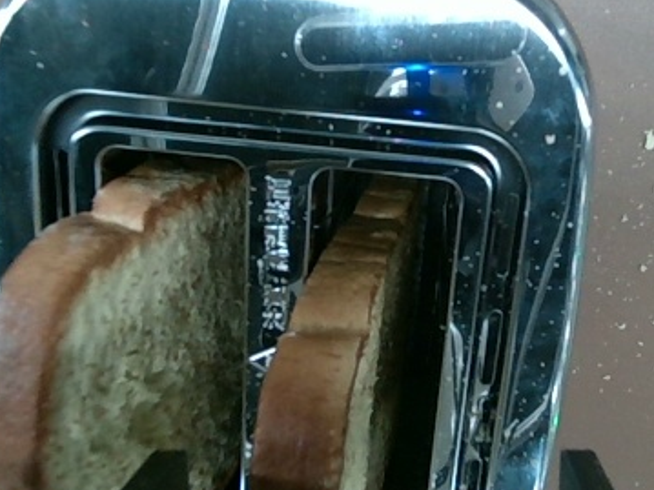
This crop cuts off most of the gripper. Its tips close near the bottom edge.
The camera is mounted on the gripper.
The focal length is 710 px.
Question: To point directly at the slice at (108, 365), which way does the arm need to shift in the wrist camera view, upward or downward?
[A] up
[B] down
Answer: [A] up

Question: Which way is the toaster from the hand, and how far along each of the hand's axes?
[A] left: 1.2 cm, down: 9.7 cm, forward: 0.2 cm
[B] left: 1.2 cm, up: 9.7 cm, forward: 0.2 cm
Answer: [B] left: 1.2 cm, up: 9.7 cm, forward: 0.2 cm

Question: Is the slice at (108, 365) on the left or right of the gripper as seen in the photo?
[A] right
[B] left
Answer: [B] left

